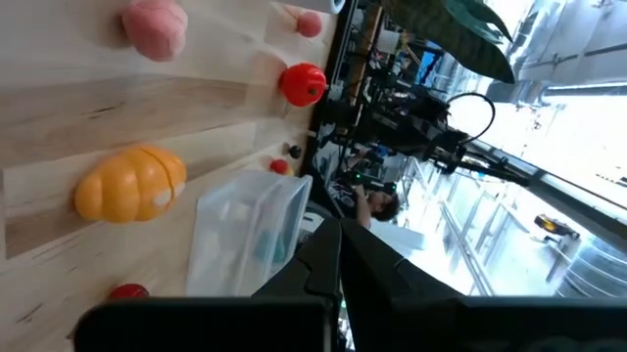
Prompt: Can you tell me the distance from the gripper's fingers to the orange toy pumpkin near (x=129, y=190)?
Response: ~12.7 centimetres

